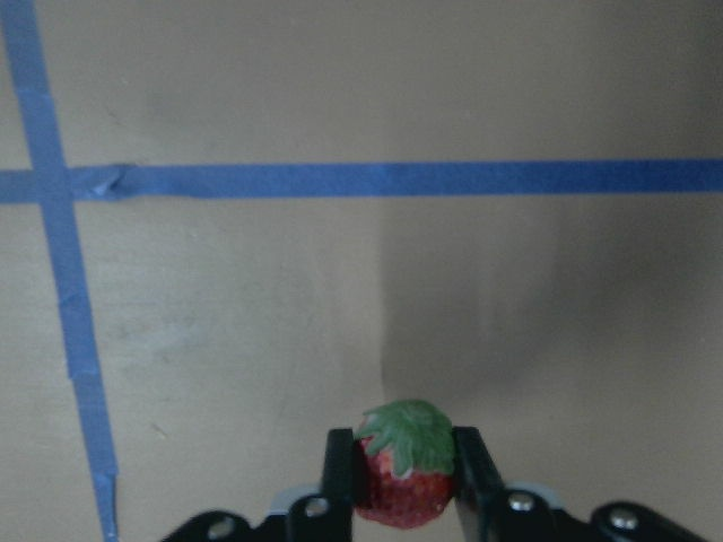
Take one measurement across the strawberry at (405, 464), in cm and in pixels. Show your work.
True span ~ 2.4 cm
Edge pixels: (364, 464), (453, 464)
Span in pixels = 453 - 364 = 89 px
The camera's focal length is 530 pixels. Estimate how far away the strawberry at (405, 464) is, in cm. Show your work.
Depth = focal length * true span / span in pixels = 530 * 2.4 / 89 = 14.3 cm
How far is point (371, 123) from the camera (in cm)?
15.2
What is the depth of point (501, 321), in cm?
17.1
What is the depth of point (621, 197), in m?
0.159
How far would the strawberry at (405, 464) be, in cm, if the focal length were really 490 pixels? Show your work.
Depth = focal length * true span / span in pixels = 490 * 2.4 / 89 = 13.2 cm
